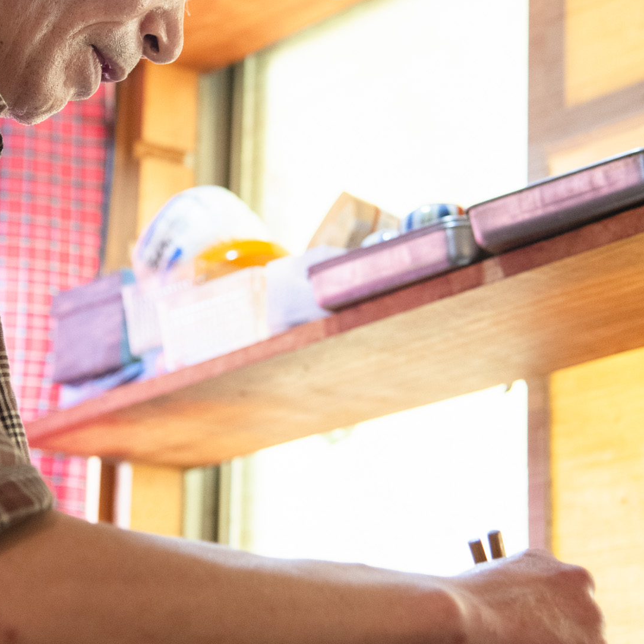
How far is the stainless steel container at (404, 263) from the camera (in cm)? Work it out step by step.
Edge pixels: (312, 290), (473, 234)
Physical span ≈ 17.6 cm
Apparent span = √((473 − 312)² + (290 − 234)²) = 170 px
Focal length ≈ 1640 px
Depth = focal length × physical span / apparent span = 1640 × 17.6 / 170 = 169.8 cm
